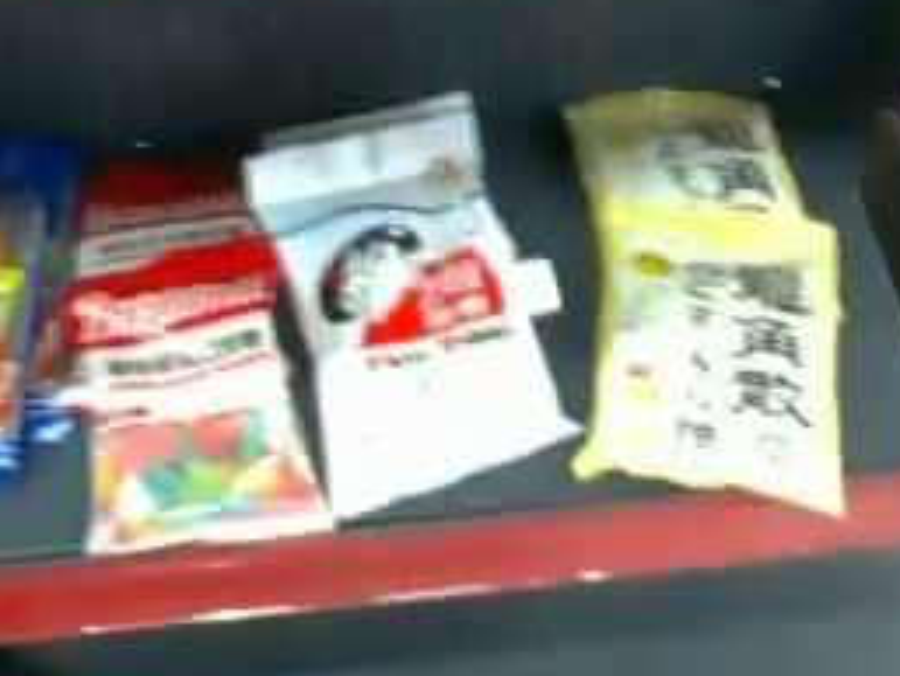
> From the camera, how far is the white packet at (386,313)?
63.9 centimeters
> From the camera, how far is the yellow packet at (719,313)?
65.1 centimeters
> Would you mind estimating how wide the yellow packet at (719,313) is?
12.6 centimeters
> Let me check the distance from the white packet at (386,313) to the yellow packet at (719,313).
18.9 centimeters
